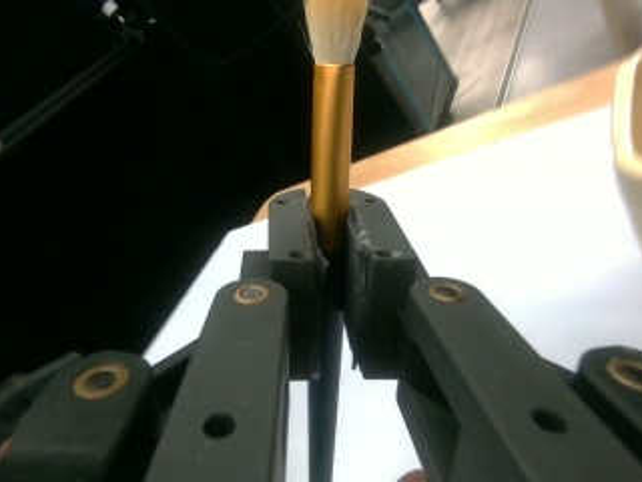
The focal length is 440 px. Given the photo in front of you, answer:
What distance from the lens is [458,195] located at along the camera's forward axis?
14.75 inches

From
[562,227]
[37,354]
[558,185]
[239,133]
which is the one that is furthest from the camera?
[239,133]

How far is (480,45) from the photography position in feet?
7.882

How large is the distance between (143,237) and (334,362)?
1246 mm

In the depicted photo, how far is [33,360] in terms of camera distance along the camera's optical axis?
99.7 centimetres

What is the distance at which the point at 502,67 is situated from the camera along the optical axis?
2.063 m

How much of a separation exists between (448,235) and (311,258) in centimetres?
28.2

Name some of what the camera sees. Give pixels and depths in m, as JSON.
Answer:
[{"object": "ferrule", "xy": [332, 129], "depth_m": 0.100}]

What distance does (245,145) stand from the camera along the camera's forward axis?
4.865 feet

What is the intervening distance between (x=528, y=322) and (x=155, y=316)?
1.155 meters

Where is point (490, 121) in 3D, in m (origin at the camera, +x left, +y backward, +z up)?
(-0.176, -0.466, 0.125)

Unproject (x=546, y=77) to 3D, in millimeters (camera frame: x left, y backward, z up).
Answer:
(-881, -1760, 642)

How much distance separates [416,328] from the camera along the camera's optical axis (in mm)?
74

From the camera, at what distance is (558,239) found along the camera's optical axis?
28.0 centimetres

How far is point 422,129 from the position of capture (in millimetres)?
1609

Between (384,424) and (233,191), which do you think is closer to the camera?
(384,424)

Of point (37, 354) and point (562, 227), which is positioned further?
point (37, 354)

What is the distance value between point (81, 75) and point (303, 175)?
2.547ft
